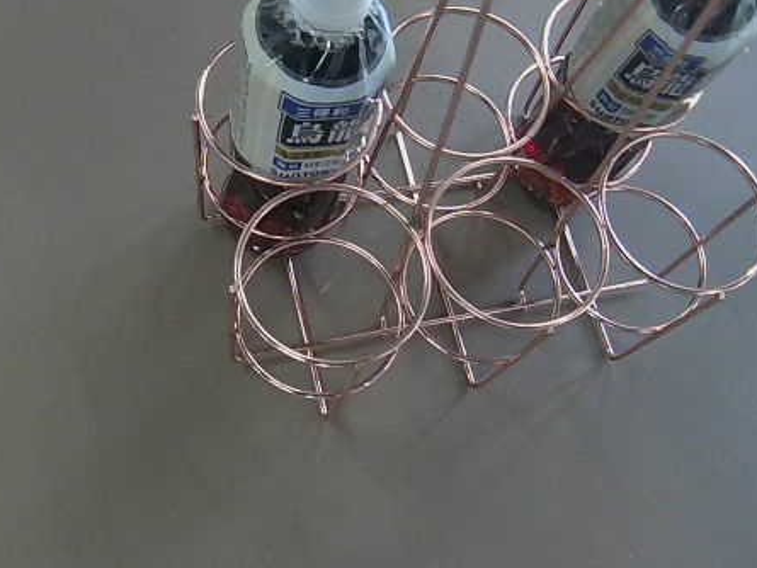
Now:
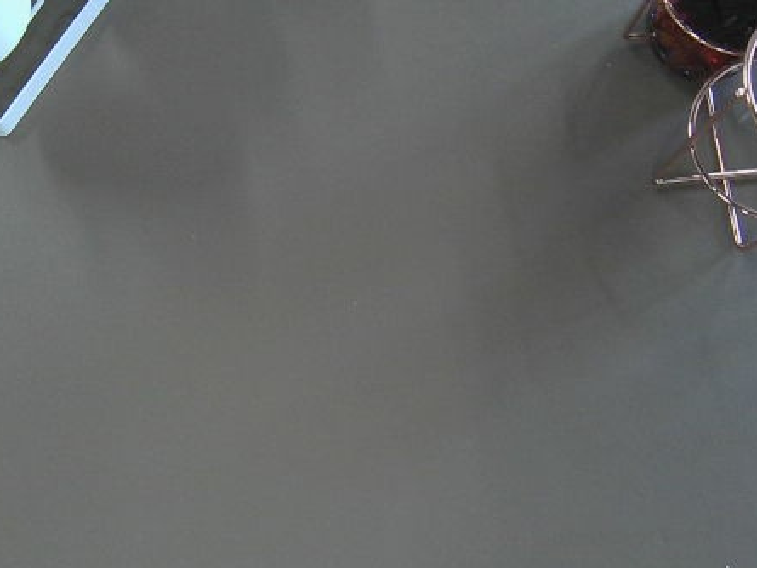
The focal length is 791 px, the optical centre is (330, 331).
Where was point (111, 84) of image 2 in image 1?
out of view
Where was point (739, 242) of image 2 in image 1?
[324, 411]
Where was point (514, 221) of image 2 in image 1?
[97, 412]
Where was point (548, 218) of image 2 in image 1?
[133, 405]
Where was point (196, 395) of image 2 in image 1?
out of view
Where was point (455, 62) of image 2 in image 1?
[33, 252]
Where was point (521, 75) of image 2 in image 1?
[103, 262]
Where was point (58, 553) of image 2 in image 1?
out of view
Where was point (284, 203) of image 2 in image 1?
out of view
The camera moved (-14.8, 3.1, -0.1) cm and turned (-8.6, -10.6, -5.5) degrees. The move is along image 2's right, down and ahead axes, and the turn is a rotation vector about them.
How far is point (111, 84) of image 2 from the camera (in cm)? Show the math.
Same point in image 1: out of view, so can't triangulate
Depth ≈ 46.3 cm
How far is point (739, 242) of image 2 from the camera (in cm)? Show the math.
Same point in image 1: (324, 411)
Lens distortion: small
Corrected for the turn = (324, 411) rotated by (8.6, 10.6, 5.5) degrees = (470, 298)
Shift in x = 470 - 739 = -269 px
Pixels from centre = 470 - 330 = 140 px
Depth = (focal length · move right - pixels from centre · move ahead) / shift = (791 · (-14.8) - 140 · (-0.1)) / (-269) = (-11706.8 - (-14)) / (-269) = -11692.8 / (-269) = 43.5 cm
